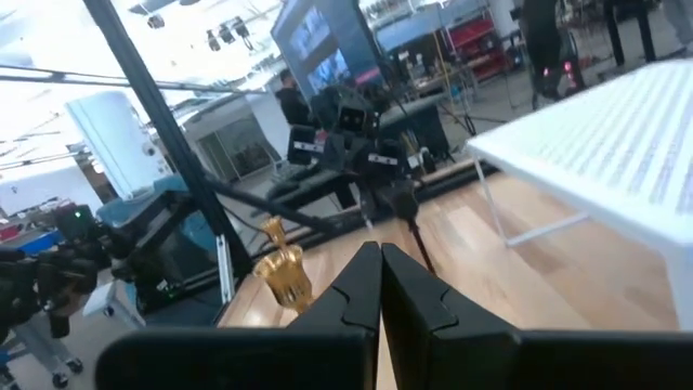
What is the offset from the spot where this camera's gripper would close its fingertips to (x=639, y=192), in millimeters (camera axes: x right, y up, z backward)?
(147, 20, -80)

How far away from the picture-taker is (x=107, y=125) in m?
3.627

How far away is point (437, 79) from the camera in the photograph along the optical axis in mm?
4885

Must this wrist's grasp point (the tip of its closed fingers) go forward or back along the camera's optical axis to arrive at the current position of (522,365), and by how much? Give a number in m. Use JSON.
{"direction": "back", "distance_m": 0.073}

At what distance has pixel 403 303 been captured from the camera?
0.240 ft

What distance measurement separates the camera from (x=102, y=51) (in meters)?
3.428

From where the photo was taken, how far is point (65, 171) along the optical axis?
3792 millimetres

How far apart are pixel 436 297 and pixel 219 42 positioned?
17.406 ft

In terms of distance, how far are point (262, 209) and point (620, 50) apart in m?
5.026

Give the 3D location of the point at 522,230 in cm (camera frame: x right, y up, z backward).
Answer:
(24.6, -4.9, -49.6)

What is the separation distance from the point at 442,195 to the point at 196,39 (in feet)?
15.940

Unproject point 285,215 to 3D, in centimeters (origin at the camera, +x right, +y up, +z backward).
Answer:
(-13.7, -4.3, -77.5)

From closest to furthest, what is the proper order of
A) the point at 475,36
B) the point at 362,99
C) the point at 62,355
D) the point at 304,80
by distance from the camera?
the point at 362,99 → the point at 304,80 → the point at 62,355 → the point at 475,36

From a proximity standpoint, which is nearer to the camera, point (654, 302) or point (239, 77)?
point (654, 302)

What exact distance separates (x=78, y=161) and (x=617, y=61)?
6231mm

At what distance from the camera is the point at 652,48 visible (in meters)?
3.908

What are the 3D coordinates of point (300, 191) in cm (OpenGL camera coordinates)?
(-15.0, 1.3, -112.6)

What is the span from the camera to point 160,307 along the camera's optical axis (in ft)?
2.752

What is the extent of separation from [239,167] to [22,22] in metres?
2.625

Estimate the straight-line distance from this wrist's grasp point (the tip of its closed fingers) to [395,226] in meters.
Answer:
0.597

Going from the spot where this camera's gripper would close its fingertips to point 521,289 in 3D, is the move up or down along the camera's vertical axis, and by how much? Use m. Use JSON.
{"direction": "down", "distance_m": 0.086}

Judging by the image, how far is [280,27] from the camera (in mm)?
1444

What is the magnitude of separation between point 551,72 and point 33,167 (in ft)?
17.972

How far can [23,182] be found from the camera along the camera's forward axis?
363.6 centimetres

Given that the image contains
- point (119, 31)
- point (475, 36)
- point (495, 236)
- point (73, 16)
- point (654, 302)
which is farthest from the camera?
point (475, 36)

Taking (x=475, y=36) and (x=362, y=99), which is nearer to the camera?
(x=362, y=99)
